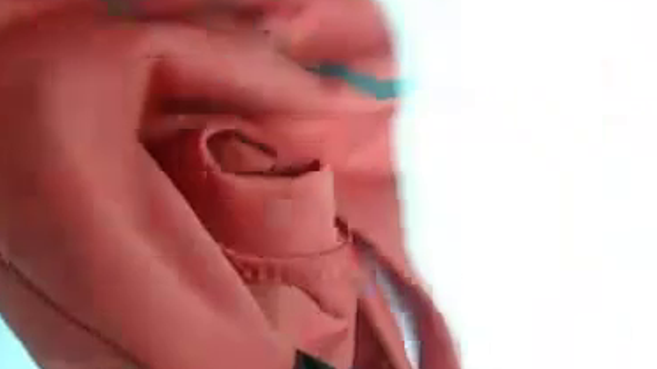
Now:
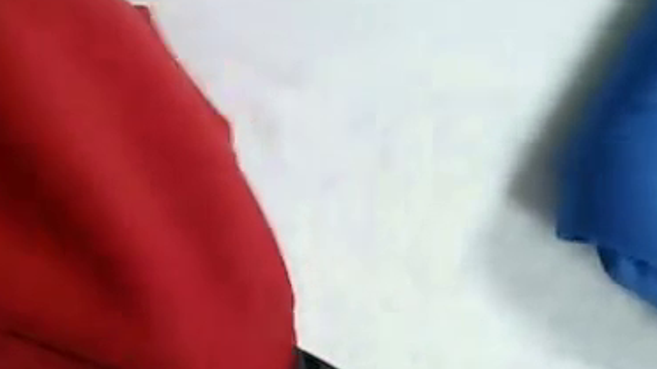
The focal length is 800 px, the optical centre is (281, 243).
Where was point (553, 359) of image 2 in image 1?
out of view
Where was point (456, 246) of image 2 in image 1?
out of view
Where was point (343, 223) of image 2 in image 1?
out of view
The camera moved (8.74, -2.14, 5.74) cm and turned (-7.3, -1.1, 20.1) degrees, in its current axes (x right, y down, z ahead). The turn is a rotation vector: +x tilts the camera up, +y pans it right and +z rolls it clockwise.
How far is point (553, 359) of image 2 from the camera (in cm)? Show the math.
In image 1: out of view, so can't triangulate
Depth ~ 19.8 cm
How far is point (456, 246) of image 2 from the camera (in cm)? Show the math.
In image 1: out of view, so can't triangulate
Depth ~ 19.2 cm
